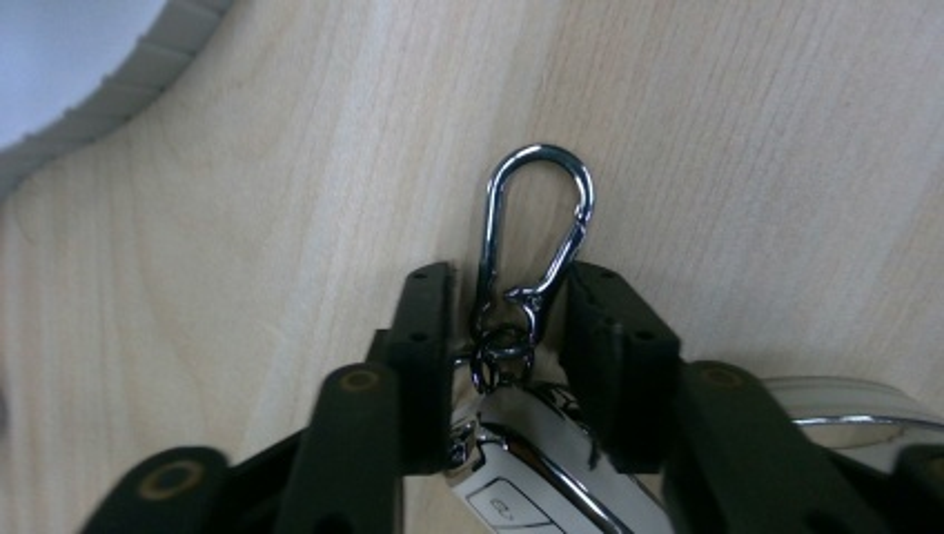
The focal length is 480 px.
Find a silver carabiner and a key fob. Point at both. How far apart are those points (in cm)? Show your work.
Silver carabiner: at (533, 297), depth ≈ 9.3 cm
Key fob: at (533, 477), depth ≈ 8.2 cm
Difference in the image plane ≈ 3.0 cm
Depth difference = 9.3 - 8.2 = 1.1 cm
Distance = sqrt(difference in the image plane^2 + depth difference^2) = sqrt(3.0^2 + 1.1^2) = 3.2 cm
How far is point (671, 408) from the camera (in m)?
0.07
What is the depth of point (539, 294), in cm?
9.4
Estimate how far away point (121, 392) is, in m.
0.12
